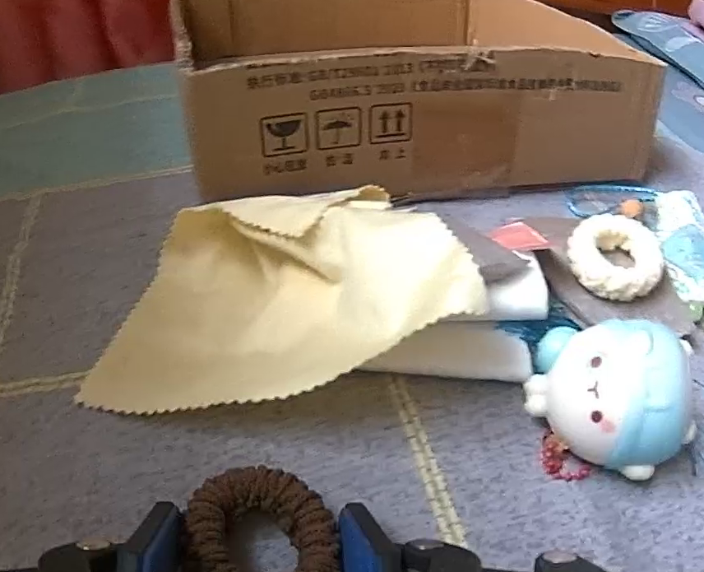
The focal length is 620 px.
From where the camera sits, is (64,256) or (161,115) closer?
(64,256)

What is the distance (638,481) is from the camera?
17.6cm

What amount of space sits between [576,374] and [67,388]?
16.6cm

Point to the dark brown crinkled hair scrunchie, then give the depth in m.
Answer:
(259, 546), 0.150 m

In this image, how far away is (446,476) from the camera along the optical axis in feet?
0.578

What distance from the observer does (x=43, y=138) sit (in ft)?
1.197

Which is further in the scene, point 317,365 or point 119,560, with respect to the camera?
point 317,365

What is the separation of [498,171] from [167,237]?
0.164m

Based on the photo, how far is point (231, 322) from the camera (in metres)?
0.223

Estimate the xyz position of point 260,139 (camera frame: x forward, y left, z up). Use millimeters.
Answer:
(255, 38, 63)

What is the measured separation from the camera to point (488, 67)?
263mm

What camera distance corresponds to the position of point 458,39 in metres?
0.502

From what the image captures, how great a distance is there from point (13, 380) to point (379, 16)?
1.329 feet

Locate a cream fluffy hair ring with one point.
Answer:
(615, 257)

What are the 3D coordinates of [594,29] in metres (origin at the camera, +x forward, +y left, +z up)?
(0.341, -0.155, 0.164)

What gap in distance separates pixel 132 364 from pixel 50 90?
347 mm

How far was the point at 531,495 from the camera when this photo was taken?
0.171 m

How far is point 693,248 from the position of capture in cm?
25.4

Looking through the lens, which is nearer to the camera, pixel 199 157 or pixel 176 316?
pixel 176 316

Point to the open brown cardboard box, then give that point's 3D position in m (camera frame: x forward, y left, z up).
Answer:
[417, 91], at (0.262, -0.030, 0.086)
